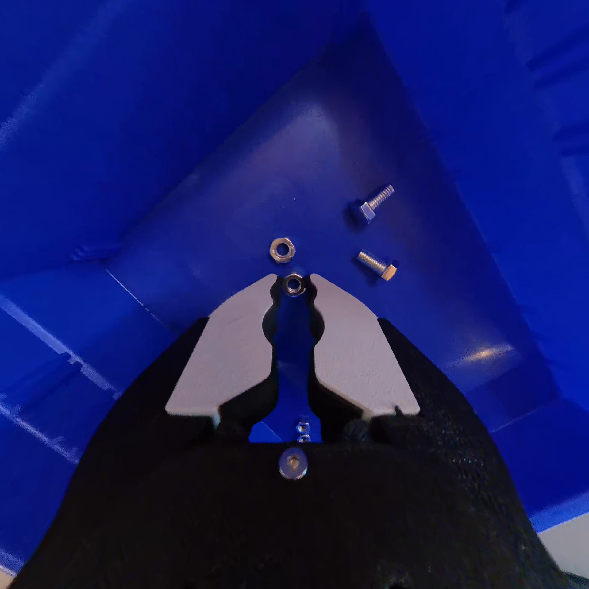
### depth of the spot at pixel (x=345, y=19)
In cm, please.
around 10.6 centimeters

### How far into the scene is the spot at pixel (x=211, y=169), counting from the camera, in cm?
around 12.8 centimeters

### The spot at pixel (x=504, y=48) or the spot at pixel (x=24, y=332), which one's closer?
the spot at pixel (x=504, y=48)

